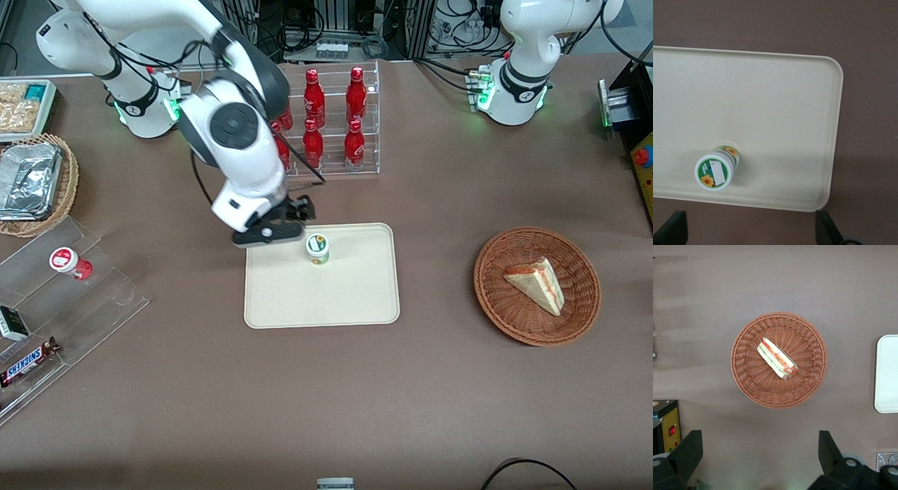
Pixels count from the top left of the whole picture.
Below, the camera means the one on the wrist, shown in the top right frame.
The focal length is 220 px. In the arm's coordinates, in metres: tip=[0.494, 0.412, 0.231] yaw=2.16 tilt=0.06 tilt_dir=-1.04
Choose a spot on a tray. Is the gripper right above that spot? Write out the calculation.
Tray: pixel (723, 96)
Spot straight below the gripper: (768, 150)
Gap right in the picture: about -0.076 m
Gap up in the picture: about 0.095 m
Picture right, in the arm's axes = (cos(yaw), sin(yaw)) = (cos(2.16), sin(2.16)) = (-0.556, 0.831)
Picture up, in the arm's axes = (-sin(yaw), cos(yaw)) = (-0.831, -0.556)
Move = gap right * picture right + gap up * picture up = -0.076 * (-0.556, 0.831) + 0.095 * (-0.831, -0.556) = (-0.037, -0.116) m
Target = tip + move = (0.494, 0.412) + (-0.037, -0.116) = (0.457, 0.296) m
Distance to move = sqrt((-0.037)^2 + (-0.116)^2) = 0.122 m
Lined up (within 0.02 m)? 0.122 >= 0.02, so no
